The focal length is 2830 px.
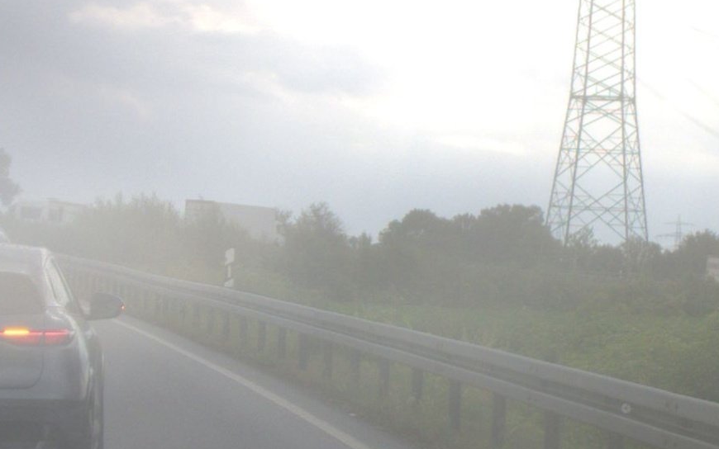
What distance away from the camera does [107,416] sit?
1408cm

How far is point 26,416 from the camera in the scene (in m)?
14.0

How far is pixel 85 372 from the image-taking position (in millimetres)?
14225

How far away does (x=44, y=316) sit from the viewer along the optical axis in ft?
46.2

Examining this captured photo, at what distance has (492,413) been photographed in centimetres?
2448

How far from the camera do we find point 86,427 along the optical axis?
14.0m

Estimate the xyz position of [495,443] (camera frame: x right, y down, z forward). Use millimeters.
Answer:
(1044, 1677, 21824)

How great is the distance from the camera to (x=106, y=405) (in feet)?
46.2

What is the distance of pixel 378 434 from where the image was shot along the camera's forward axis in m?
22.3

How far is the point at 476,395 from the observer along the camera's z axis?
2570 cm
